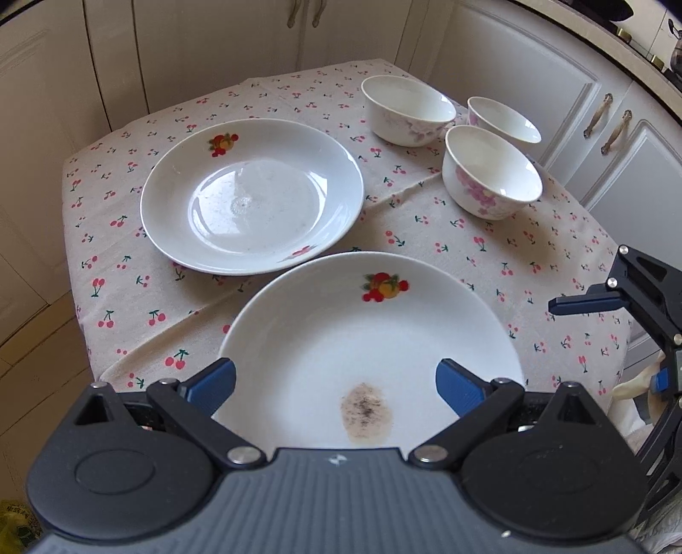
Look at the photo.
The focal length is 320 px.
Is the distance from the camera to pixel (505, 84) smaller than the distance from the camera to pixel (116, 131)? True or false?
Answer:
False.
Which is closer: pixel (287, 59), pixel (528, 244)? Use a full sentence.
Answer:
Of pixel (287, 59) and pixel (528, 244), the shallower in depth is pixel (528, 244).
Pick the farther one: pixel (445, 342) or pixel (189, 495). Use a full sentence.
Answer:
Between pixel (445, 342) and pixel (189, 495), the object deeper in the scene is pixel (445, 342).
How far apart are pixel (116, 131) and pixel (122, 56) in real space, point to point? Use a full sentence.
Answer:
Measured point to point, pixel (116, 131) and pixel (122, 56) are 0.247 meters apart.
